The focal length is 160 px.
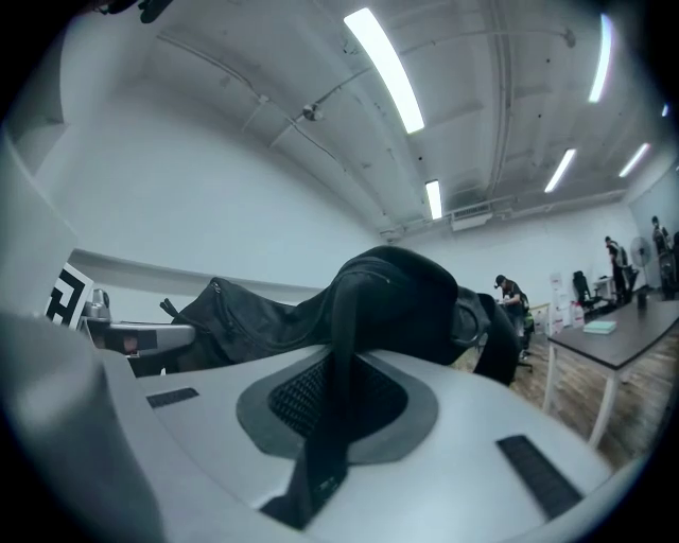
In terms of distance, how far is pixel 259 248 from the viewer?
1313 millimetres

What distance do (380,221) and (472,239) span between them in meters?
2.268

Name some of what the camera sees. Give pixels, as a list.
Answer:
- bag (393, 303)

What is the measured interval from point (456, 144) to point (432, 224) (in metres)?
2.189

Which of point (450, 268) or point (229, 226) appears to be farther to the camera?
point (450, 268)

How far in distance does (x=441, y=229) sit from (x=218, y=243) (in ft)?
14.322

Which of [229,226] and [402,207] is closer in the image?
[229,226]

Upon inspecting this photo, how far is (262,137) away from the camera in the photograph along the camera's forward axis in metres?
1.420

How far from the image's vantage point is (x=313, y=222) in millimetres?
1968

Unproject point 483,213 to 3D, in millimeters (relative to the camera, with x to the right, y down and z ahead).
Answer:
(2927, -1150, 2586)

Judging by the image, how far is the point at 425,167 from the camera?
7.284 ft

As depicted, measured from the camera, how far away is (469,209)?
2.762 meters

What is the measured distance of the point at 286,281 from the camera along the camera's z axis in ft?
4.887

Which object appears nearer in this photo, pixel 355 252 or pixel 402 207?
pixel 355 252

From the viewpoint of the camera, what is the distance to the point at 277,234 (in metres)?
1.494

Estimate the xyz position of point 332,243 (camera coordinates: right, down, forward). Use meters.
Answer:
(-0.128, -0.358, 2.205)

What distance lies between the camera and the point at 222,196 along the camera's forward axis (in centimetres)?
108.1

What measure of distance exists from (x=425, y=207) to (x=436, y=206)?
65.2cm
